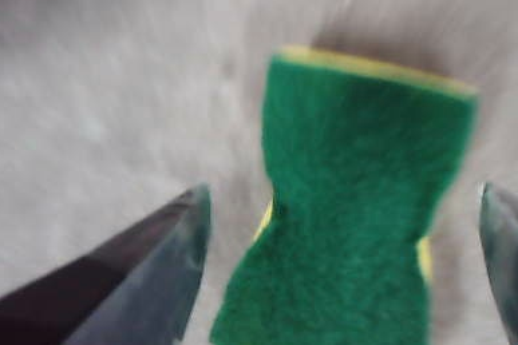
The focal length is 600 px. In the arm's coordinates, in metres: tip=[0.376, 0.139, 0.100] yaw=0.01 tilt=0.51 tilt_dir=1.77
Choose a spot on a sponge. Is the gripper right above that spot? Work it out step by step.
Sponge: pixel (364, 138)
Going straight down, the gripper lands at: (362, 190)
Gap right in the image ≈ 0.001 m
Gap up in the image ≈ 0.016 m
Image right, in the arm's axes = (cos(yaw), sin(yaw)) = (cos(0.01), sin(0.01)) = (1.000, 0.010)
Image up, in the arm's axes = (-sin(yaw), cos(yaw)) = (-0.010, 1.000)
Move = gap right · image right + gap up · image up = 0.001 · (1.000, 0.010) + 0.016 · (-0.010, 1.000) = (0.001, 0.016) m
Goal = tip + move = (0.376, 0.139) + (0.001, 0.016) = (0.377, 0.155) m
Length of the move = √(0.001² + 0.016²) = 0.016 m
Lined up (within 0.02 m)? 0.016 < 0.02, so yes
